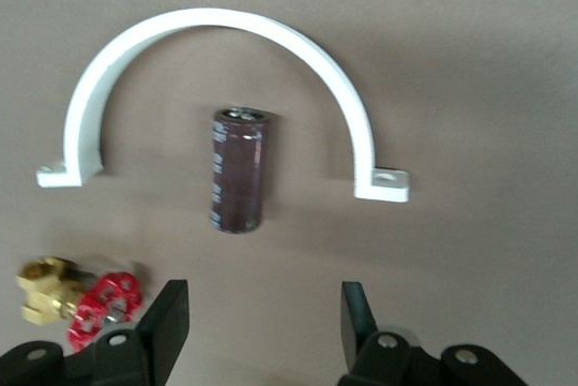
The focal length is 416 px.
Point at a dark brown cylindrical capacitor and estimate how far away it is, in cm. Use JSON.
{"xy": [239, 169], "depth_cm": 21.0}
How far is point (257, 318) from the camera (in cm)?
27.0
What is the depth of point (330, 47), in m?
0.21
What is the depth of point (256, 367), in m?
0.28
